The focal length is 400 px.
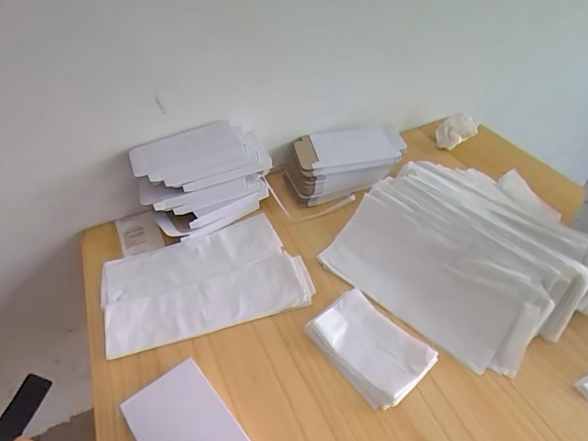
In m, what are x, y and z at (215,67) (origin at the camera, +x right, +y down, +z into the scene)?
(-0.099, -0.193, 0.508)

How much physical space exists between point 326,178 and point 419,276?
0.214 m

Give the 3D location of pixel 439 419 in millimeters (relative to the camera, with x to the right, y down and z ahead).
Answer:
(149, 202, 411)

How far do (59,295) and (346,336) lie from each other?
1.752 ft

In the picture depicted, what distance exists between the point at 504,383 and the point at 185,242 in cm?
44.5

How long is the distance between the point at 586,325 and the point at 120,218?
651mm

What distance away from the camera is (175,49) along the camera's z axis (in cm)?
43.1

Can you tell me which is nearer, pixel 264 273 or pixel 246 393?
pixel 246 393

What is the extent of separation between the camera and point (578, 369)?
437mm

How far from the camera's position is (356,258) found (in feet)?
1.828

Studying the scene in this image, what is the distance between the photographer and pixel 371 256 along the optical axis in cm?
55.2

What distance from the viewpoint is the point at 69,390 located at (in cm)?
82.3

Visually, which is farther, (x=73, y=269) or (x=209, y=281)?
(x=73, y=269)

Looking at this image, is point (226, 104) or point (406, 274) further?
point (226, 104)

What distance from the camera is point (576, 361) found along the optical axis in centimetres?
44.2

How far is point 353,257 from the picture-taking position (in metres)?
0.559

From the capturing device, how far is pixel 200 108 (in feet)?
1.987

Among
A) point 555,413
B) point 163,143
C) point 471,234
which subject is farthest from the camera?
point 163,143

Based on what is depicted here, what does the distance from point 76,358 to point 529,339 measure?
78.9cm

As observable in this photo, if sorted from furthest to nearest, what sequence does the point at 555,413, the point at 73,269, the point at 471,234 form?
the point at 73,269, the point at 471,234, the point at 555,413

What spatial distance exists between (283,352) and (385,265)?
0.587 ft

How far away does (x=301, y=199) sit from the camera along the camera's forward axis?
25.08 inches

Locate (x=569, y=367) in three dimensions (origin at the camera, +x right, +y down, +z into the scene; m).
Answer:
(0.299, 0.159, 0.437)
